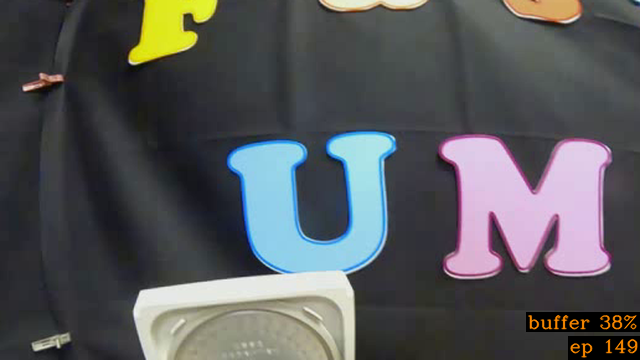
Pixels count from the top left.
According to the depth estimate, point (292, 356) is 41 cm from the camera.
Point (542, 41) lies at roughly 69 cm from the camera.
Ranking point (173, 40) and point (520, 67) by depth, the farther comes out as point (173, 40).
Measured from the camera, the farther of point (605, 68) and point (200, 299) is point (605, 68).
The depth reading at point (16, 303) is 66 cm.
